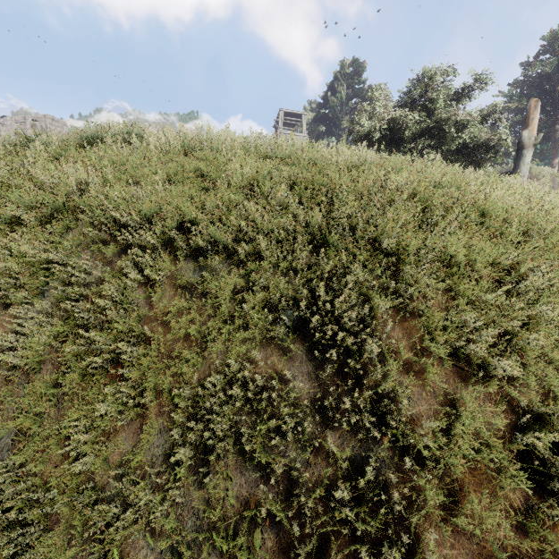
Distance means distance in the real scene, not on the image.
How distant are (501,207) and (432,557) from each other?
220 cm

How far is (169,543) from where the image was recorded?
1.38m

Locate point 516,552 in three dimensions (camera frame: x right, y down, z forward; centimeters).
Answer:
(105, 121, 128)

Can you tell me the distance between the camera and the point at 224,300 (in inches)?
77.8

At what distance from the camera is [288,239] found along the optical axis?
2.07 meters

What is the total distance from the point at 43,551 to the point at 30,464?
439 millimetres

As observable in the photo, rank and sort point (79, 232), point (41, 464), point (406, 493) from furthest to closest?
1. point (79, 232)
2. point (41, 464)
3. point (406, 493)

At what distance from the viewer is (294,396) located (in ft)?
5.59

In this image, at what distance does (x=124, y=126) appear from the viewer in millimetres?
3041

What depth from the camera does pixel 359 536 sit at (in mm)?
1364

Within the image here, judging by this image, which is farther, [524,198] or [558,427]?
[524,198]

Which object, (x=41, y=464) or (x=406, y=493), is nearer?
(x=406, y=493)

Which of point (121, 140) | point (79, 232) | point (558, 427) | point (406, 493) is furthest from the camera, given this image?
point (121, 140)

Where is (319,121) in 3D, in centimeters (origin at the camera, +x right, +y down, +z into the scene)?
(493, -1953, 3521)

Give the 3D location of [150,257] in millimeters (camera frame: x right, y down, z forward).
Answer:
(-975, -170, 2158)

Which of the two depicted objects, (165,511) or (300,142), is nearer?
(165,511)

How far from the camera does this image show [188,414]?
1.71m

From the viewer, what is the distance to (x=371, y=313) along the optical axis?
1.77 meters

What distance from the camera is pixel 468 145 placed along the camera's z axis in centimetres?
1062

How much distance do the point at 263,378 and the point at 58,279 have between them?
182 centimetres

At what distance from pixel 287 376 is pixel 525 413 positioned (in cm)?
131

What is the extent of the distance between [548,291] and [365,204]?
1307 millimetres

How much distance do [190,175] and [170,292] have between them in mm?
1101
